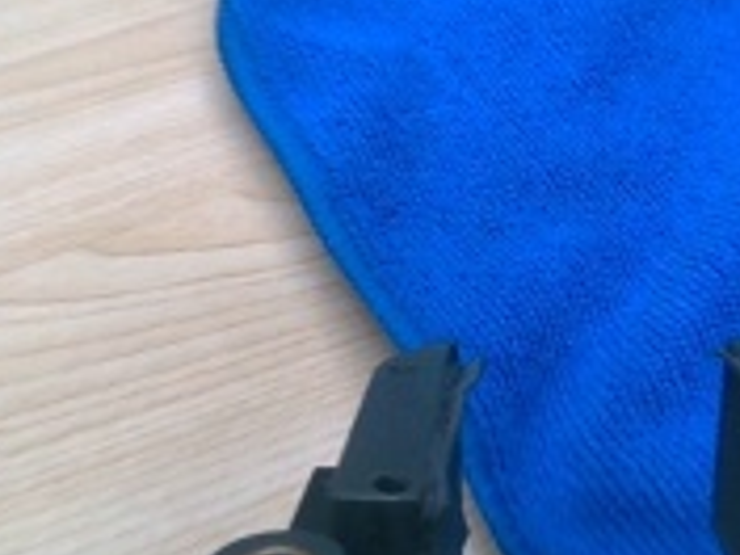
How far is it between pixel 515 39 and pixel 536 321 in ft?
0.237

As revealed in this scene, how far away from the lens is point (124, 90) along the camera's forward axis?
0.671 ft

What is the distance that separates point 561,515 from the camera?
0.128 m

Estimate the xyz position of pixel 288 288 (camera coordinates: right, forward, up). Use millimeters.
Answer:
(-14, 169, -2)

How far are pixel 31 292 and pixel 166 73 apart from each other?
61mm

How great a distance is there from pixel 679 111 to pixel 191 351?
109 millimetres

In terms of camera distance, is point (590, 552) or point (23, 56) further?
point (23, 56)

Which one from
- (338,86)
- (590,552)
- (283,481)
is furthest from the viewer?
(338,86)

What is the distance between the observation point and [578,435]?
138 millimetres

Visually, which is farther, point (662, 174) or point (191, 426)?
point (662, 174)

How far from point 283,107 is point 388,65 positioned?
0.079 ft

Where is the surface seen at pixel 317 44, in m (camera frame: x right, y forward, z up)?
(-0.010, 0.201, 0.049)

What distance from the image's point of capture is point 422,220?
173 millimetres

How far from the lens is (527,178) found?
0.177m

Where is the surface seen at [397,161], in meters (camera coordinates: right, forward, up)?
(0.006, 0.181, 0.022)

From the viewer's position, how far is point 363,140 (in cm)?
18.4

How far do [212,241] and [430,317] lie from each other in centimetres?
4.5

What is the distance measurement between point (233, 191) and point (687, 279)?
0.291 ft

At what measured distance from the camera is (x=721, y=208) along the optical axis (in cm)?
17.0

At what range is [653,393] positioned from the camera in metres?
0.143

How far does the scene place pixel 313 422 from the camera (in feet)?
0.497

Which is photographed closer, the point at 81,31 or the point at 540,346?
the point at 540,346

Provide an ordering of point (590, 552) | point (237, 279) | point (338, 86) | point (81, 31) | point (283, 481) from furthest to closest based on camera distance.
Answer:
point (81, 31), point (338, 86), point (237, 279), point (283, 481), point (590, 552)
